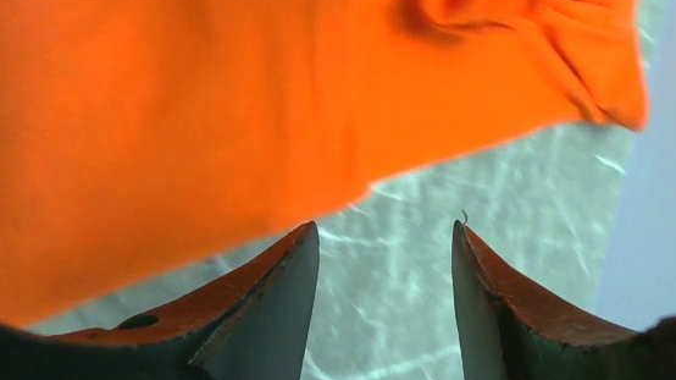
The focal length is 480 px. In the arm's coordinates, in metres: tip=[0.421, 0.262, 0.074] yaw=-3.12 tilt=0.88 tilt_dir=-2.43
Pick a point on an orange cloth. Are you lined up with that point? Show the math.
Orange cloth: at (228, 56)
Spot straight below the gripper: (293, 188)
Error right in the picture ≈ -0.019 m
Error up in the picture ≈ 0.051 m
Picture right, in the arm's axes = (cos(yaw), sin(yaw)) = (cos(-3.12), sin(-3.12)) = (-1.000, -0.022)
Picture up, in the arm's axes = (-sin(yaw), cos(yaw)) = (0.022, -1.000)
Move = error right × picture right + error up × picture up = -0.019 × (-1.000, -0.022) + 0.051 × (0.022, -1.000) = (0.020, -0.051) m
Goal = tip + move = (0.421, 0.262) + (0.020, -0.051) = (0.441, 0.211) m
Length of the move = √(0.020² + (-0.051)²) = 0.055 m
Lined up (within 0.02 m)? 0.055 ≥ 0.02, so no
